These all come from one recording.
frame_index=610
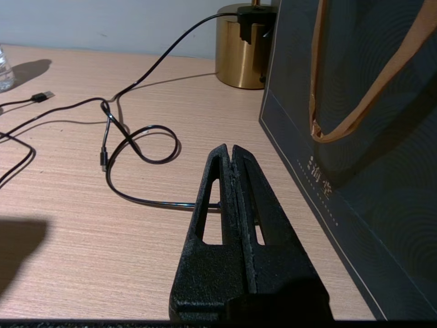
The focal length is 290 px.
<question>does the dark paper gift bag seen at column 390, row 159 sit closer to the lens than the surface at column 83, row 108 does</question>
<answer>Yes</answer>
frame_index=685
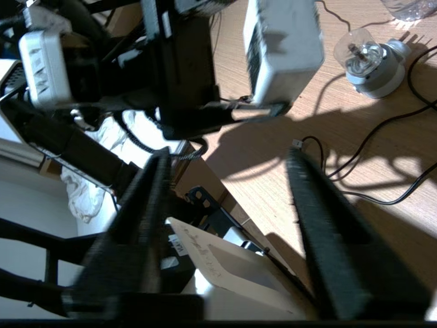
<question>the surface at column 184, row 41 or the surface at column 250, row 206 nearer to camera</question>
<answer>The surface at column 184, row 41</answer>
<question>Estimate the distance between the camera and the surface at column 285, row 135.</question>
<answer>~523 millimeters</answer>
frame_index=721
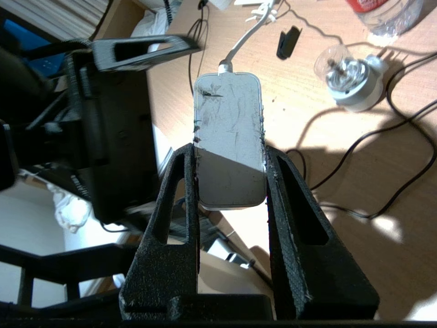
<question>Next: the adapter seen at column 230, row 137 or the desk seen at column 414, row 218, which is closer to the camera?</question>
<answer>The adapter</answer>
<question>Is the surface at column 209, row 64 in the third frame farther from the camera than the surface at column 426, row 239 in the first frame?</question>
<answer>Yes</answer>
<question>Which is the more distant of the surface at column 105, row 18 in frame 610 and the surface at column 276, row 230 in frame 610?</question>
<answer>The surface at column 105, row 18 in frame 610</answer>
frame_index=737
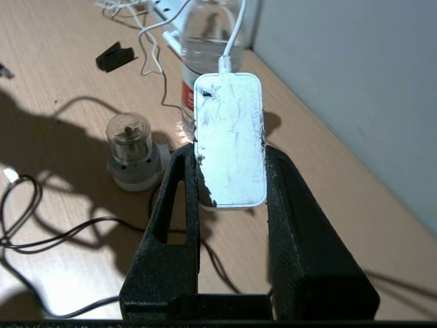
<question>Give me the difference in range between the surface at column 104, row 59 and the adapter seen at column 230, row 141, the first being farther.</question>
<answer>~369 millimeters</answer>
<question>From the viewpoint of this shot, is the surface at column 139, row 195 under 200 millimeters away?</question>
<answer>No</answer>
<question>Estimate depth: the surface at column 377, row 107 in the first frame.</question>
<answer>~206 millimeters</answer>
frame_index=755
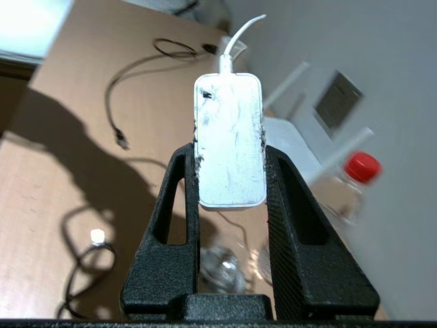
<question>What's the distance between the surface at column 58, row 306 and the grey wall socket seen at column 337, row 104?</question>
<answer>~612 millimeters</answer>
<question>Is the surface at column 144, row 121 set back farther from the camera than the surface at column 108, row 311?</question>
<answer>Yes</answer>
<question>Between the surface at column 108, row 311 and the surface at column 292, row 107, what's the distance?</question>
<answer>~663 millimeters</answer>
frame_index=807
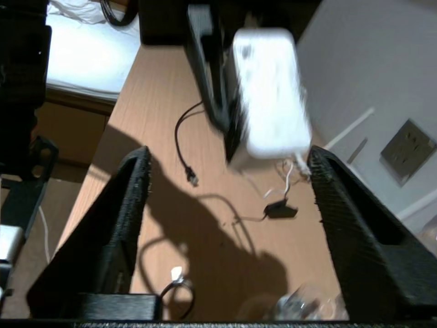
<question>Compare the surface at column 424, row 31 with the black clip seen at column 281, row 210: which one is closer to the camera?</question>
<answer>The black clip seen at column 281, row 210</answer>
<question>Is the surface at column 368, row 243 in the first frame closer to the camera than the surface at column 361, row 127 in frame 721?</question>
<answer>Yes</answer>
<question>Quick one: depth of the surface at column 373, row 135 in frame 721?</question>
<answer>~376 millimeters</answer>
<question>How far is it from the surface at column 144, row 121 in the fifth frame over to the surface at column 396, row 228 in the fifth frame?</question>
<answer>~500 millimeters</answer>
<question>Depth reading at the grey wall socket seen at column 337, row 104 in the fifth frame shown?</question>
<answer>~642 millimeters</answer>
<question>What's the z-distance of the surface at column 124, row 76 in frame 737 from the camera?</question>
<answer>~489 millimeters</answer>
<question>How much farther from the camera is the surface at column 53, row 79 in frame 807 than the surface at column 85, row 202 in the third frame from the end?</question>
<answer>912 millimeters</answer>
